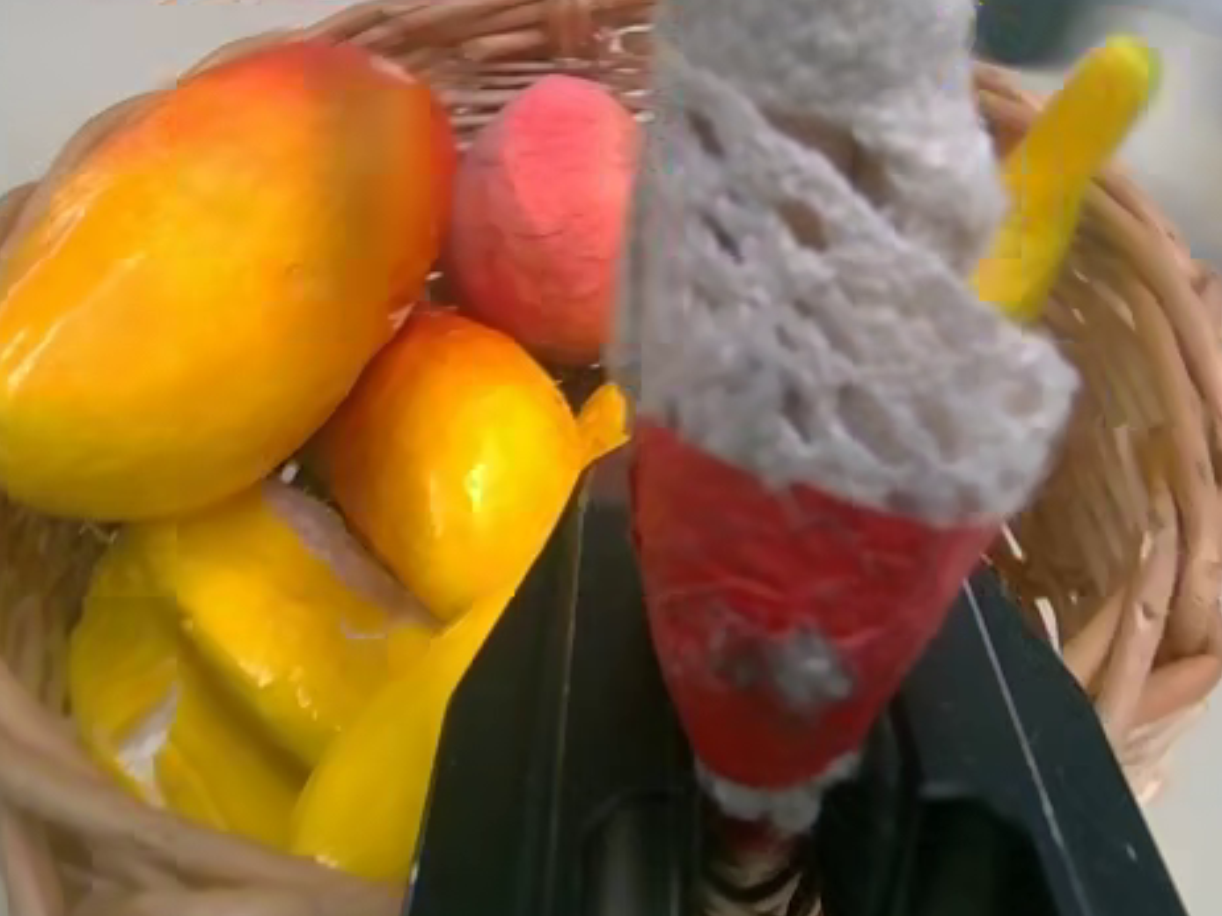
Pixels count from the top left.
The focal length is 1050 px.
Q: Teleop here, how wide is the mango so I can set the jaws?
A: 5.3 centimeters
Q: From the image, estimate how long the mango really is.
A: 9.4 centimeters
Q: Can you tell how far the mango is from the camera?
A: 14.9 centimeters
